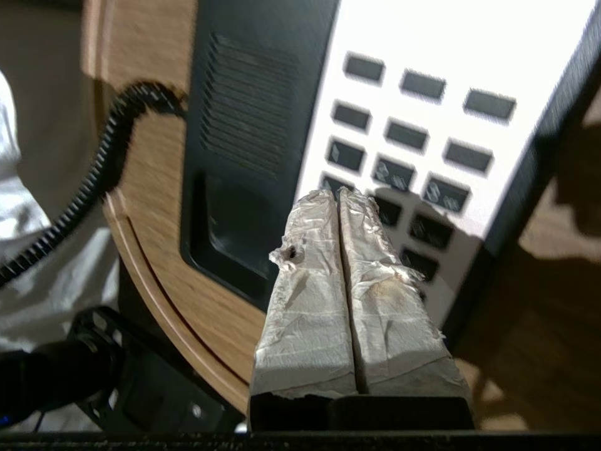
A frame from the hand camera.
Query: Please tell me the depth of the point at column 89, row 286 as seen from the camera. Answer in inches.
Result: 27.0
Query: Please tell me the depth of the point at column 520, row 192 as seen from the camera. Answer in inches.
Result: 5.2
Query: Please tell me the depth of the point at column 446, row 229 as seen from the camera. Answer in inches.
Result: 5.8
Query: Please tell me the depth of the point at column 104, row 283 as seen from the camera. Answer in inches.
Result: 27.8
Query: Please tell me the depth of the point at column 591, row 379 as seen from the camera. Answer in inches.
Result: 6.5
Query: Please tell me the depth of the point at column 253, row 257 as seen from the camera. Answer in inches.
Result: 8.5
